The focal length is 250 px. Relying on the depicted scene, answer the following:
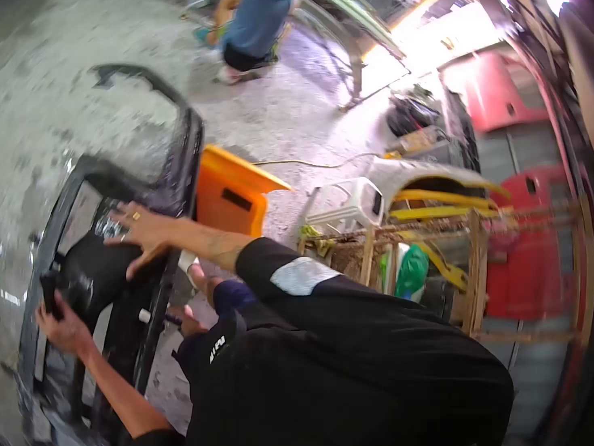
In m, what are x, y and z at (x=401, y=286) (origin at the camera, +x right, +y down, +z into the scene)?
(0.640, 0.372, 1.373)

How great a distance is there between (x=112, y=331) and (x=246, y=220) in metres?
0.736

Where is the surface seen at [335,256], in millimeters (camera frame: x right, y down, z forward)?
(303, 260, 1902)

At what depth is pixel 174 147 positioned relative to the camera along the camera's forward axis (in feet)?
1.794

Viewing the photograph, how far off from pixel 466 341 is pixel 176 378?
1567 millimetres

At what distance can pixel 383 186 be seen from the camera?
77.49 inches

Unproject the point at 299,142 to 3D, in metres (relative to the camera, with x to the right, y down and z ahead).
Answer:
(0.029, -0.643, 1.922)

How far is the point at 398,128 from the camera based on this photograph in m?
2.722

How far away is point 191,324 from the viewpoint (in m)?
0.929

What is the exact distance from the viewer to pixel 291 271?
0.306m

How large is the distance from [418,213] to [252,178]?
154.2cm

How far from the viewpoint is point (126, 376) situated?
0.390 meters

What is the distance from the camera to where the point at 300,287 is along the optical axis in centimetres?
28.8

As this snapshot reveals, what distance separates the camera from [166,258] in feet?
1.625

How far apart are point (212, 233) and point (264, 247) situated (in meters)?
0.102

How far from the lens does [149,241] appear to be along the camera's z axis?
16.27 inches

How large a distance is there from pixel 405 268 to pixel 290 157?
43.42 inches
